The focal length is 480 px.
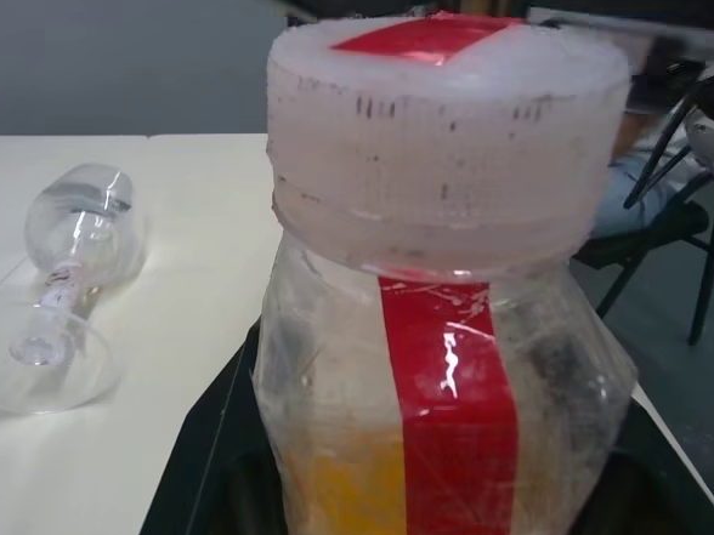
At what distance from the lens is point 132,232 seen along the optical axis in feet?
1.049

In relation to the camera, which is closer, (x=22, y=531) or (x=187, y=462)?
(x=187, y=462)

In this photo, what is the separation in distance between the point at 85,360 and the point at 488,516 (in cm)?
25.9

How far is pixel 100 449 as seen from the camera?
216 mm

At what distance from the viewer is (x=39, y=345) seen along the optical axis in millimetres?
220

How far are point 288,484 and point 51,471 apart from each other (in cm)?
20.3

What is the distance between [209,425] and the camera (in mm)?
62

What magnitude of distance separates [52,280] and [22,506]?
11.2 cm

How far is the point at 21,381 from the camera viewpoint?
24.5cm

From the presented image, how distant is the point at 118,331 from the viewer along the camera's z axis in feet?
0.925

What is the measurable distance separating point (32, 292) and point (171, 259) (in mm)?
90

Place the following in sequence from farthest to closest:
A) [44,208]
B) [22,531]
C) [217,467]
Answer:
[44,208]
[22,531]
[217,467]

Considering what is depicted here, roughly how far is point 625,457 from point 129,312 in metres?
0.296

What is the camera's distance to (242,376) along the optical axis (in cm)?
6.8

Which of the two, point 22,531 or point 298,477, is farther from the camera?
point 22,531

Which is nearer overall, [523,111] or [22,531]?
[523,111]

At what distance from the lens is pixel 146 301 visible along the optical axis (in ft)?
1.010

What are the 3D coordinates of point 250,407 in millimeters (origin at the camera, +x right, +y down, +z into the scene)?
(-14, 19, 64)

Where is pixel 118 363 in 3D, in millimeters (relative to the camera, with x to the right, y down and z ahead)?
(-131, 53, 260)

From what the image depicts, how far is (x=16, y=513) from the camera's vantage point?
19.1 cm

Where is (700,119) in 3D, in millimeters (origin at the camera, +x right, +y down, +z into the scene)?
(217, -94, 301)

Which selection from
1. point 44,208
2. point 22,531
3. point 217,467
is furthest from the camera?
point 44,208
